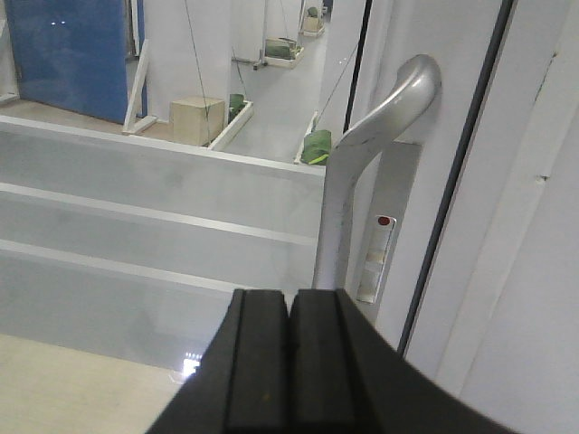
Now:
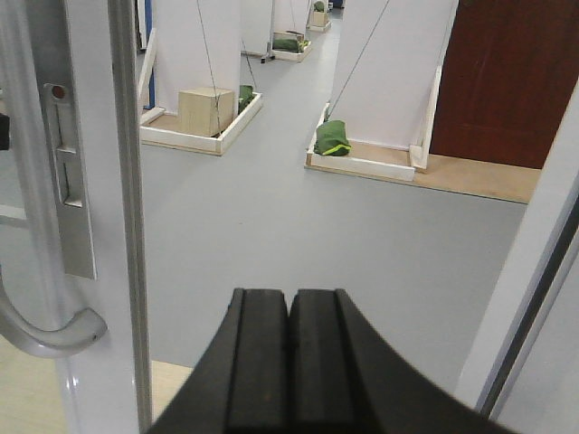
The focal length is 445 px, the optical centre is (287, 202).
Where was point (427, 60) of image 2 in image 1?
hidden
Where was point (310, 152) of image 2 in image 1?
[297, 161]
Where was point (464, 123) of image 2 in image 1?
hidden
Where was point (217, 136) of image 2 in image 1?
[207, 145]
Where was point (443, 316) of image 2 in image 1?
hidden
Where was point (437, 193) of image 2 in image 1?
hidden
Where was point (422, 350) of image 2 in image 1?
hidden
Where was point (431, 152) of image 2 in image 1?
hidden
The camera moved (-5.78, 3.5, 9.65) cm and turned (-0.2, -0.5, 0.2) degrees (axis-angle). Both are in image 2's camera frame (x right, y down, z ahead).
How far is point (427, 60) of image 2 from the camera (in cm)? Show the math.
Same point in image 1: hidden, so can't triangulate
Depth: about 280.3 cm
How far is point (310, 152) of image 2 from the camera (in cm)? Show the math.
Same point in image 1: (297, 161)
Lens distortion: small
Without the rotation = (297, 161) rotated by (0.2, 0.5, -0.2) degrees = (301, 159)
Disparity in x = 301 - 310 = -9 px, too small to triangulate
Depth: about 265.5 cm
